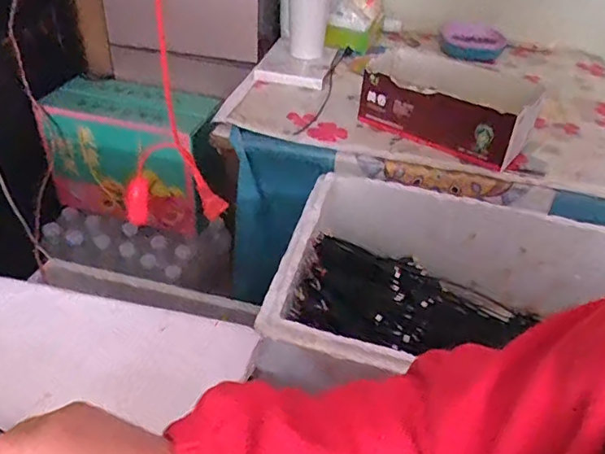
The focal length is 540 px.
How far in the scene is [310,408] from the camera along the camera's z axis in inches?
14.16

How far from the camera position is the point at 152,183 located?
105.0 centimetres

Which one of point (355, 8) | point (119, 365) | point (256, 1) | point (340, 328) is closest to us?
point (119, 365)

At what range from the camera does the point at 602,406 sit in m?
0.236

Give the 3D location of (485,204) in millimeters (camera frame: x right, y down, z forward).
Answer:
(273, -33, 812)

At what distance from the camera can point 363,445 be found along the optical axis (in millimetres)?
340

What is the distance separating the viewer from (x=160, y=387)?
522mm

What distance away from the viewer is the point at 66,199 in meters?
1.139

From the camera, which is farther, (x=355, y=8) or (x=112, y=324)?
(x=355, y=8)

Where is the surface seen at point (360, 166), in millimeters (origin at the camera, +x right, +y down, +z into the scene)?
(88, -91, 821)

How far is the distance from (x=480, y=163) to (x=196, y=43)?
566mm

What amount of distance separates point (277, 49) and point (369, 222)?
0.381m

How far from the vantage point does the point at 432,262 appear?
0.902 metres

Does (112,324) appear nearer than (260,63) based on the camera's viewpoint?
Yes

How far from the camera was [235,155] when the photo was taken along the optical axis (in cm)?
85.6

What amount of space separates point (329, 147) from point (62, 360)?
1.564 ft

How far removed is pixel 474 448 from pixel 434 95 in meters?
0.570

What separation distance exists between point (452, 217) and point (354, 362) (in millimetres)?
352

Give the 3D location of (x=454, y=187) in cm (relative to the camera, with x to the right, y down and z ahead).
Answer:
(22.7, -5.9, 81.1)

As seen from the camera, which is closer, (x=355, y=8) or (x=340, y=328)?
(x=340, y=328)

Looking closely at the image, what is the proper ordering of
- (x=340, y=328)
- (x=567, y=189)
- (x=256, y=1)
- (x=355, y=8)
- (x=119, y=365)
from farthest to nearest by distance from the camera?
(x=355, y=8), (x=256, y=1), (x=567, y=189), (x=340, y=328), (x=119, y=365)

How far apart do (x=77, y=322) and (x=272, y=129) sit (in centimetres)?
43.5

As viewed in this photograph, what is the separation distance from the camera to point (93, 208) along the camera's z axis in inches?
44.13
